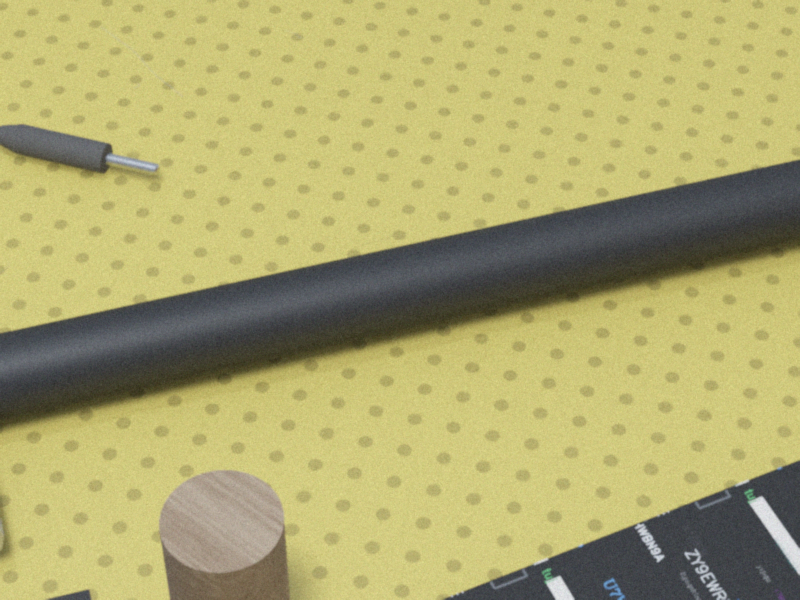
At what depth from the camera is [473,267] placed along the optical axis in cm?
60.1

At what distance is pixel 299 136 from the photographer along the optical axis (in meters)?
0.67

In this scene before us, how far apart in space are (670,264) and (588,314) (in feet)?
0.10

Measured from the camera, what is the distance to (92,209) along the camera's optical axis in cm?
64.9

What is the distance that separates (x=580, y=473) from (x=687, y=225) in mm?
87

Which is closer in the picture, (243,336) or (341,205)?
(243,336)

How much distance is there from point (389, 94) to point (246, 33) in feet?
0.19

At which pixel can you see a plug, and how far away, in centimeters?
(69, 150), 65.4 centimeters

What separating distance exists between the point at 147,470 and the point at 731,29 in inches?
10.48

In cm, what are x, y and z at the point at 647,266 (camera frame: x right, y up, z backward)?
(7.5, 1.0, -61.6)

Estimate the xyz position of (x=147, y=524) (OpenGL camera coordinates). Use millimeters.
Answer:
(-70, -63, -569)

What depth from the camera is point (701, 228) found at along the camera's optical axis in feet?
2.02

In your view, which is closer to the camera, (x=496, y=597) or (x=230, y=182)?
(x=496, y=597)

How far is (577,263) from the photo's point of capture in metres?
0.61

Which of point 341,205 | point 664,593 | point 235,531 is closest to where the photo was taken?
point 235,531

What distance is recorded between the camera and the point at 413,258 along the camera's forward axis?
601mm

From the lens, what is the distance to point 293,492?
0.58m

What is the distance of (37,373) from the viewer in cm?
57.7
